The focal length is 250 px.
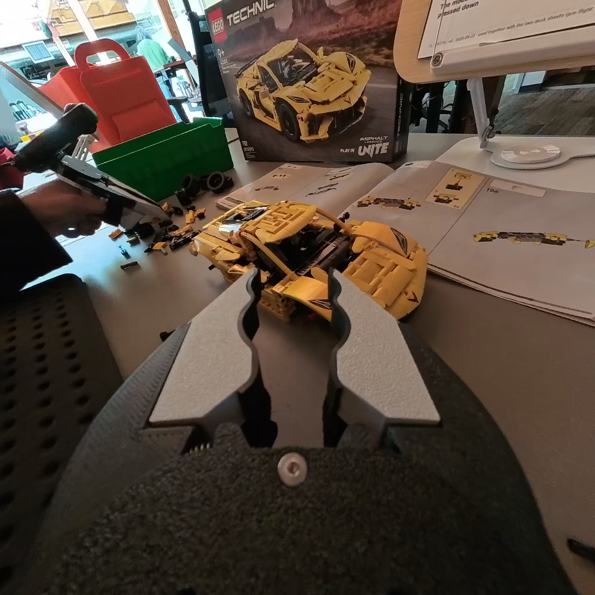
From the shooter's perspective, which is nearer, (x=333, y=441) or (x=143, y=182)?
(x=333, y=441)

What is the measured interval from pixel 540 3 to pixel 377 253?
0.889 ft

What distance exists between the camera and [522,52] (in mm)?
230

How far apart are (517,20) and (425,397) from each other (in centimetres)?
37.8

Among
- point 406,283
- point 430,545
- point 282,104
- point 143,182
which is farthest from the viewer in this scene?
point 143,182

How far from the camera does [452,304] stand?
0.213m

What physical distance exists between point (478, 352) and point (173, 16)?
6.144m

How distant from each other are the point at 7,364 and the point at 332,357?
33.5cm

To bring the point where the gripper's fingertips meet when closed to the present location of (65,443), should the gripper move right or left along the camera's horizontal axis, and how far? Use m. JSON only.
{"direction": "left", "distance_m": 0.161}

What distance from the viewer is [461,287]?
22.4 centimetres

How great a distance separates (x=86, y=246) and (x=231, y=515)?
599 mm

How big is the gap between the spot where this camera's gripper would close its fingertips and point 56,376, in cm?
24.0

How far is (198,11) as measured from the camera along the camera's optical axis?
4.505 meters

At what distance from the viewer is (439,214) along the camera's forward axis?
29.3 cm

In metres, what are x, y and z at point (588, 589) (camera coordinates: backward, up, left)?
(-0.102, -0.120, -0.120)

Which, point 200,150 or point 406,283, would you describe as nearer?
point 406,283

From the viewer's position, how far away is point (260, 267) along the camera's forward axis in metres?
0.244

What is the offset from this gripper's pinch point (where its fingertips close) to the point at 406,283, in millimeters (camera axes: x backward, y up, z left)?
(-44, -4, -86)

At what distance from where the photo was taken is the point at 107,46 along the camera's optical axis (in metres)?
0.814

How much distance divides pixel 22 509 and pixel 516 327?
34.4cm

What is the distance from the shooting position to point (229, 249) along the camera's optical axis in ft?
0.865

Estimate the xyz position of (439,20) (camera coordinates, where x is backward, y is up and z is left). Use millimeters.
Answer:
(-281, 311, -160)

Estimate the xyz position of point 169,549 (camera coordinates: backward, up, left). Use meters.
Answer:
(-0.040, -0.040, 0.021)

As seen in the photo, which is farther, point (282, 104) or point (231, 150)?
point (231, 150)

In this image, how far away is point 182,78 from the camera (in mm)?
3604

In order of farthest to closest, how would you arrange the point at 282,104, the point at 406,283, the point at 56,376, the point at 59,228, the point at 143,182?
the point at 143,182 → the point at 282,104 → the point at 59,228 → the point at 56,376 → the point at 406,283

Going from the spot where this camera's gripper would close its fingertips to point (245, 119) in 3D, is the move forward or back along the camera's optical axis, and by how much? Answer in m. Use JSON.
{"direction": "forward", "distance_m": 0.410}
